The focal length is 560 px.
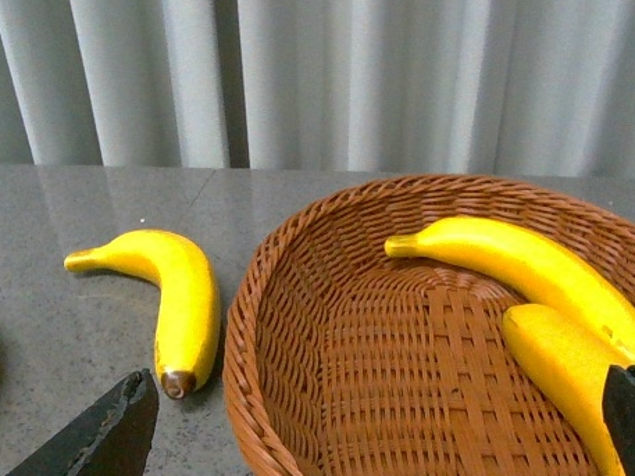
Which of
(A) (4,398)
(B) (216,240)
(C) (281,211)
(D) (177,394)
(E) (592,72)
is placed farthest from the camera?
(E) (592,72)

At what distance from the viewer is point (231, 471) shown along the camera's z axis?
0.886 feet

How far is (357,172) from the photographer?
632 millimetres

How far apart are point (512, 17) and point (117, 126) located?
0.446 meters

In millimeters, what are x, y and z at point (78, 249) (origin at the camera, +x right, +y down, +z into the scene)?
(-204, 10, 471)

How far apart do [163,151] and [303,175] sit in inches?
7.44

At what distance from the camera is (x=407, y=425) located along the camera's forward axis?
281 millimetres

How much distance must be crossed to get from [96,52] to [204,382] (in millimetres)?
436

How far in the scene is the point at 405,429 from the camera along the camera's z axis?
0.913 ft

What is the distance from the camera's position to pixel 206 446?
0.284 meters

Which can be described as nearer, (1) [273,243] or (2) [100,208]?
(1) [273,243]

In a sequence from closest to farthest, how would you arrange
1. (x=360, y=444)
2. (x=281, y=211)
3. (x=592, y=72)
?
(x=360, y=444), (x=281, y=211), (x=592, y=72)

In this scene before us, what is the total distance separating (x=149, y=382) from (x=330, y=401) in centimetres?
21.2

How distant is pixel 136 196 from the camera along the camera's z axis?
0.569m

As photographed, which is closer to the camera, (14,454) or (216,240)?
(14,454)

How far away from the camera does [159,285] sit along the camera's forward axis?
1.294 feet

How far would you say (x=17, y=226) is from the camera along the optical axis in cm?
51.0

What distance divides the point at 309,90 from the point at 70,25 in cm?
27.4

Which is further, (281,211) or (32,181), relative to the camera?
(32,181)

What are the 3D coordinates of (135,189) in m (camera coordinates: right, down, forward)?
(-0.191, -0.051, 0.584)

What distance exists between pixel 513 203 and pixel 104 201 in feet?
1.277

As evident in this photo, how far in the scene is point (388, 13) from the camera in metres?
0.565

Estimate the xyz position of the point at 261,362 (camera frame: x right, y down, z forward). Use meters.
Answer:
(-0.027, 0.060, 0.263)
